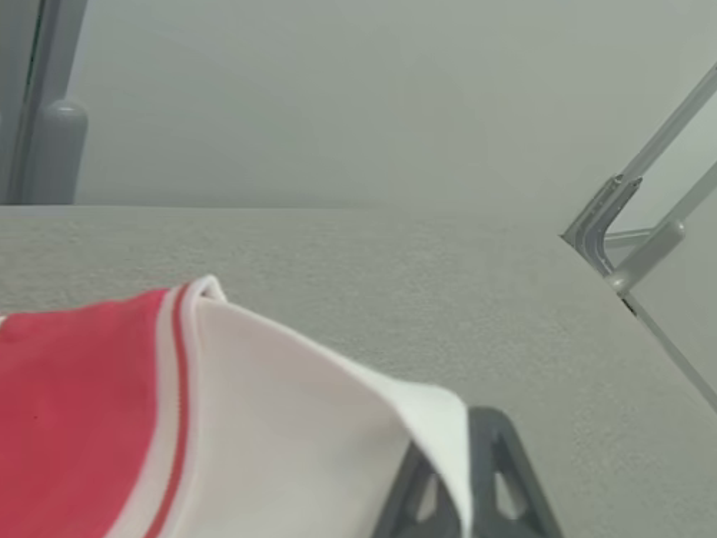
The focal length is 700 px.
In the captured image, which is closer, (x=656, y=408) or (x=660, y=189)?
(x=656, y=408)

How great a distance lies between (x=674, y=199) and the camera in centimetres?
120.0

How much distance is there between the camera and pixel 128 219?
43.4 centimetres

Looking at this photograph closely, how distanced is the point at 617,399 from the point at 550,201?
754mm

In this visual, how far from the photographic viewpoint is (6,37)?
0.604 metres

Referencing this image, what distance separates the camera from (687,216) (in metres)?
1.155

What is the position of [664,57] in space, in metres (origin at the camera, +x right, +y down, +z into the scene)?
(0.458, -0.320, 1.043)

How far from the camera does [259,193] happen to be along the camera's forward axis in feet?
2.848

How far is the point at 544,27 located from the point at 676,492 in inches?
24.70

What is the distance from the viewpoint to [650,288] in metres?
1.211

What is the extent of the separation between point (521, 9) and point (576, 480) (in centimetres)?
61.7

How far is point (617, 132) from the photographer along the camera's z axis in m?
1.145

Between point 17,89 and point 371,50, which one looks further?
point 371,50

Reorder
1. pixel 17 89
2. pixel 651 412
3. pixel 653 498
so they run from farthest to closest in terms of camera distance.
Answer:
pixel 17 89 > pixel 651 412 > pixel 653 498

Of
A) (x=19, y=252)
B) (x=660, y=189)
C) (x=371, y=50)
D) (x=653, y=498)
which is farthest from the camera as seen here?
(x=660, y=189)

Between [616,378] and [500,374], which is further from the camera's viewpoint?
[616,378]

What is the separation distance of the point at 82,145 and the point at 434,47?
0.382 metres

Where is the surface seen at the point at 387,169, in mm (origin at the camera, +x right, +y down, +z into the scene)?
(40, -128, 948)

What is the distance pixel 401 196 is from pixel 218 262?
23.92 inches

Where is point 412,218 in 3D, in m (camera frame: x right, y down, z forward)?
(0.045, -0.040, 0.577)

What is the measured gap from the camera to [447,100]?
0.904 metres

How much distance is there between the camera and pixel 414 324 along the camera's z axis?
45.7cm

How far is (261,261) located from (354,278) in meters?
0.062
